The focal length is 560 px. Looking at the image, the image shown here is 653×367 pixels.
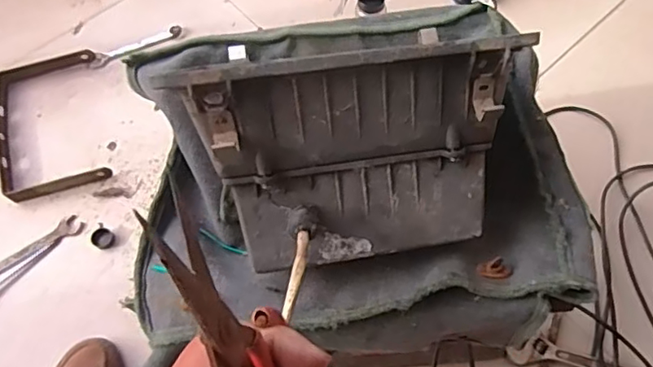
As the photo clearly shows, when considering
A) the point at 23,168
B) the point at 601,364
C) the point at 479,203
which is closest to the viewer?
the point at 479,203

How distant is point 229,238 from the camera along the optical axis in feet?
1.711

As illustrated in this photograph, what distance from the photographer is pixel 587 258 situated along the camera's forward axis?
1.450 feet

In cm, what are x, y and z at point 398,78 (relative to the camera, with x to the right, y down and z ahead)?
(5.0, -7.2, 37.9)

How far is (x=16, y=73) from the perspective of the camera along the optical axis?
36.35 inches

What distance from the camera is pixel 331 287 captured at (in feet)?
1.548

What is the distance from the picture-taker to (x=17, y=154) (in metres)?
0.886

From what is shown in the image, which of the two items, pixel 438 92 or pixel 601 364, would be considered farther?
pixel 601 364

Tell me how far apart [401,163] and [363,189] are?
3.5 cm

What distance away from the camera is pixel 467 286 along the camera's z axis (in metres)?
0.437

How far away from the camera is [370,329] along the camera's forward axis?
0.467m

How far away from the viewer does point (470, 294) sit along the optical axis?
0.448 meters

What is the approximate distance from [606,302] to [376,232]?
1.538 feet

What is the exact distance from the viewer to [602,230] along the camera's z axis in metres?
0.763

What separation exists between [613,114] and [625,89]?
2.29 inches

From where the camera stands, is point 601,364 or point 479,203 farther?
point 601,364

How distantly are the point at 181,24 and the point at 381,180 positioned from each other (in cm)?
63.5

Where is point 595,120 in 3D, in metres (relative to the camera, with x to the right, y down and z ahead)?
(0.426, -0.098, 0.839)

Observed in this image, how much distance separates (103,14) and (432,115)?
0.755 m

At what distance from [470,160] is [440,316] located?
0.131 meters

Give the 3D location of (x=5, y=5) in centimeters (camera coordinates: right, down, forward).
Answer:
(-52.1, -29.6, 97.7)

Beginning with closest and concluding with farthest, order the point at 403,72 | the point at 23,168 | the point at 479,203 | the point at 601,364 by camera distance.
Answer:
the point at 403,72
the point at 479,203
the point at 601,364
the point at 23,168

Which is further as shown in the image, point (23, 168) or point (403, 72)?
point (23, 168)
